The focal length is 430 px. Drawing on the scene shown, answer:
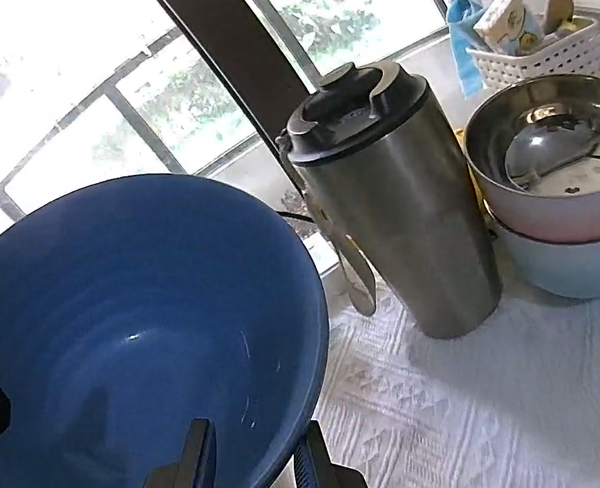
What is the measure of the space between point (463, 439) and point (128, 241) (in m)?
0.20

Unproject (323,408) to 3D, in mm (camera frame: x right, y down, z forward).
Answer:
(17, 111, 279)

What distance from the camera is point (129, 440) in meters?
0.17

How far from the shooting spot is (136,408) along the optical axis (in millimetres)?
175

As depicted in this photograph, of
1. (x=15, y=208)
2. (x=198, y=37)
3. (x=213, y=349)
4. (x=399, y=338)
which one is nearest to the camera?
(x=213, y=349)

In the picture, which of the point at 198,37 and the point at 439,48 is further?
the point at 439,48

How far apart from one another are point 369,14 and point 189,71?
86.5 cm

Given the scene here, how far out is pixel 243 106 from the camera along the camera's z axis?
1.484ft

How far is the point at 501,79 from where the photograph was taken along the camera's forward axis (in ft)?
1.00

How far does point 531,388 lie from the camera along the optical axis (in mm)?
204

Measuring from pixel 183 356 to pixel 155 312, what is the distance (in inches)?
1.01

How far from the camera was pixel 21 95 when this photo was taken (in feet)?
4.42

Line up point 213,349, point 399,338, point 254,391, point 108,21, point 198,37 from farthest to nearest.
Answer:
point 108,21, point 198,37, point 399,338, point 213,349, point 254,391

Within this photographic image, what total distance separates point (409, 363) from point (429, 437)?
0.06 meters

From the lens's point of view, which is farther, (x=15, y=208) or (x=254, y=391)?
(x=15, y=208)

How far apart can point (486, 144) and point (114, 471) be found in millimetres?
261

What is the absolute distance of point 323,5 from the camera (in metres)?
1.74

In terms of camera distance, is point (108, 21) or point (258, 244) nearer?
point (258, 244)

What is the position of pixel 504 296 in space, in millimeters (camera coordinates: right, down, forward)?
(138, 30, 263)

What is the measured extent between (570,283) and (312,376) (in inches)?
6.74

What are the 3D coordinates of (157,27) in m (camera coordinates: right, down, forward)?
(-0.527, -0.883, 1.485)

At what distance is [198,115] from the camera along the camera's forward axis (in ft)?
5.95

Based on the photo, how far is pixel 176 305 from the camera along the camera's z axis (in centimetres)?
18.8
